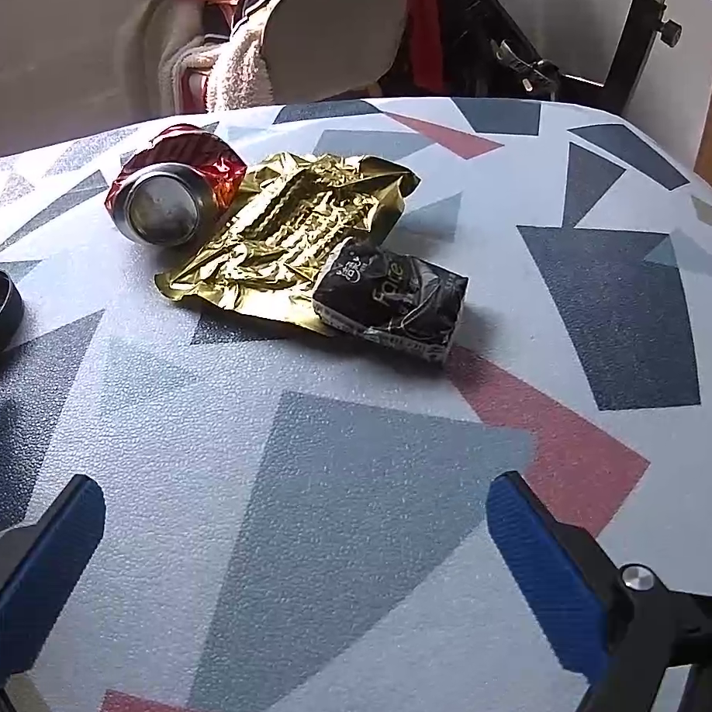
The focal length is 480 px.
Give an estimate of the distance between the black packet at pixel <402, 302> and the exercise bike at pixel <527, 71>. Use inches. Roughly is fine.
30

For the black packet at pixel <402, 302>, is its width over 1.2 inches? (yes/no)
Yes

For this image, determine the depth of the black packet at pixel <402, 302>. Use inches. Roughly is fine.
8

